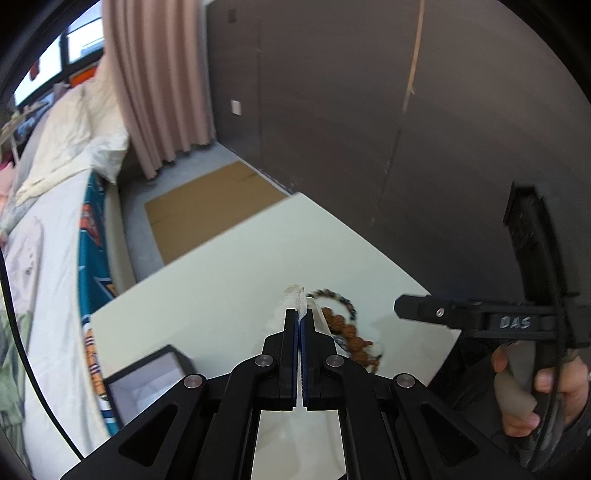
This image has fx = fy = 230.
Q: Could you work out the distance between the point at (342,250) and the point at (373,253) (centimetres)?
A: around 4.9cm
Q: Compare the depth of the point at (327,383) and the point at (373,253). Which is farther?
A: the point at (373,253)
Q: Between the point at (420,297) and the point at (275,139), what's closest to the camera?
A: the point at (420,297)
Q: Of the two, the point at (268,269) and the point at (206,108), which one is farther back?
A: the point at (206,108)
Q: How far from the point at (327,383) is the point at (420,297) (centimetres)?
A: around 11.2cm
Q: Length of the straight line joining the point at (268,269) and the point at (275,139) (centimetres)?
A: around 90.9cm
